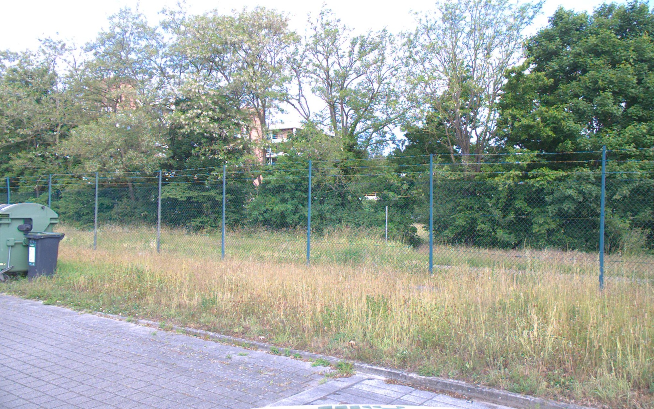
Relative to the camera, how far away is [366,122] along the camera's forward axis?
2958cm

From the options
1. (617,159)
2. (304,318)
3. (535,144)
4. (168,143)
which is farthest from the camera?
(168,143)

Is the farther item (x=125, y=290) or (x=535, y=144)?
(x=535, y=144)

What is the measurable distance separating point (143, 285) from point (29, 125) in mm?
44246

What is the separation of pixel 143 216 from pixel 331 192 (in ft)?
43.6

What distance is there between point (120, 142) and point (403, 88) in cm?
1562

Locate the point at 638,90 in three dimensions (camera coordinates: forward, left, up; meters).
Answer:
(19.94, -11.09, 3.82)

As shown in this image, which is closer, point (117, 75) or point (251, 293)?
point (251, 293)

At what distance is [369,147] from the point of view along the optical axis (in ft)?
90.3

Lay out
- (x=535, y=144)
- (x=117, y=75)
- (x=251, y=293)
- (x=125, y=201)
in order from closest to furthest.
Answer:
(x=251, y=293) → (x=535, y=144) → (x=117, y=75) → (x=125, y=201)

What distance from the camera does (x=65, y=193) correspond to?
41.4m

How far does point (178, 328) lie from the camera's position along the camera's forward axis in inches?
258

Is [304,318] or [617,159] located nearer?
[304,318]

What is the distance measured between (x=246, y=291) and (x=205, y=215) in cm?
2922

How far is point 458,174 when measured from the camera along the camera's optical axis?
2427cm

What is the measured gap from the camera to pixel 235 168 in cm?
3039

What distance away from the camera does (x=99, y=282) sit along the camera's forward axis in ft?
30.9

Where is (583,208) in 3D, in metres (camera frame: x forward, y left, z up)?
(19.69, -8.99, -0.25)

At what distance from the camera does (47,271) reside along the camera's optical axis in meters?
9.83

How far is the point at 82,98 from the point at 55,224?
31.8m

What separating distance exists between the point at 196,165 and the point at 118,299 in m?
23.7

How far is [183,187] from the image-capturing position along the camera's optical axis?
31.9 meters

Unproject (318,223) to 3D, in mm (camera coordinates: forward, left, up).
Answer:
(27518, 706, -1075)
